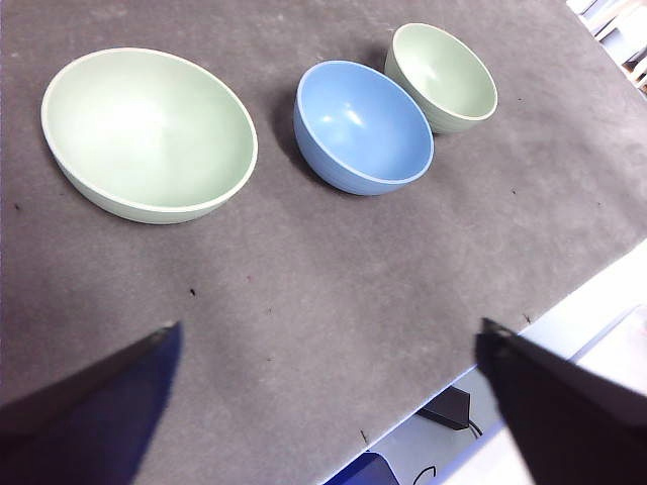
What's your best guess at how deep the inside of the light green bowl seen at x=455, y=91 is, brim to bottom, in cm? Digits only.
5.2
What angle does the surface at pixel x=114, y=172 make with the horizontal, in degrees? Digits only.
10
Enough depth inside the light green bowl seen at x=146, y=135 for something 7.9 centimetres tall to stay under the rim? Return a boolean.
false
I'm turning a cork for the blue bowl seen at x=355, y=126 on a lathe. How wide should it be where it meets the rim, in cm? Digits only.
13.4
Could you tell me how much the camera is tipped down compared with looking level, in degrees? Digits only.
52
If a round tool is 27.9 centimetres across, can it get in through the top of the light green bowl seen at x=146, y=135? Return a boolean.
false
